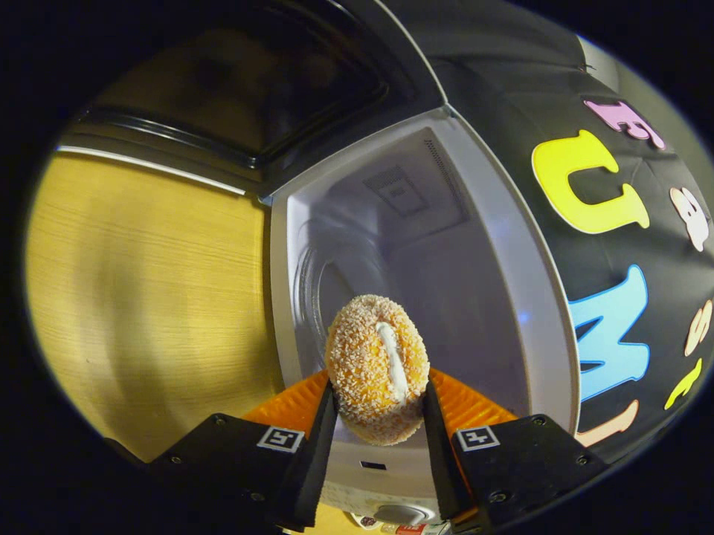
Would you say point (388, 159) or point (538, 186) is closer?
point (388, 159)

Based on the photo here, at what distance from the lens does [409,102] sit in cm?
15.2

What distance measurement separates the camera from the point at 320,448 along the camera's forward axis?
65 millimetres

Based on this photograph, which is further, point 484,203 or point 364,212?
point 364,212

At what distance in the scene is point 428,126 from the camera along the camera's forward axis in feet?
0.55

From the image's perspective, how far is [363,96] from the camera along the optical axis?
0.479ft

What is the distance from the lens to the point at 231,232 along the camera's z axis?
217mm

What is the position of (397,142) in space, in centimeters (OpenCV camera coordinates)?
(3.4, -13.2, 18.8)

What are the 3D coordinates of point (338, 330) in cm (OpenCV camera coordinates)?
(-1.1, 3.8, 12.2)

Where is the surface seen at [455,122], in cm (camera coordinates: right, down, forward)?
(7.7, -13.6, 14.8)

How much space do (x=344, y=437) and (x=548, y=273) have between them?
0.613 feet

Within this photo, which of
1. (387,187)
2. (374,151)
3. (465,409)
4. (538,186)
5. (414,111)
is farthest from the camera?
(538,186)

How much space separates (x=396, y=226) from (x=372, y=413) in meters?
0.34

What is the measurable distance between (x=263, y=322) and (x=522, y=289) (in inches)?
8.56

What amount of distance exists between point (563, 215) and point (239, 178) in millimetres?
576

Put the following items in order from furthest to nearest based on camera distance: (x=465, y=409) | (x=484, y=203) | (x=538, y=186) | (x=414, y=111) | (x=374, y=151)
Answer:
(x=538, y=186) → (x=374, y=151) → (x=414, y=111) → (x=484, y=203) → (x=465, y=409)

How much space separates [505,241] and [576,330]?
0.48m

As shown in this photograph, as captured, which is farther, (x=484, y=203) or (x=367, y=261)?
(x=367, y=261)

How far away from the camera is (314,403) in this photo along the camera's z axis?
0.316ft

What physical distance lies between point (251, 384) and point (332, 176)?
240 mm

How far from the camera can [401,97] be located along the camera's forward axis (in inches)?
5.80

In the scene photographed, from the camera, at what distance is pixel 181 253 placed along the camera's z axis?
0.17 m

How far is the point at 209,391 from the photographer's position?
14.0 cm
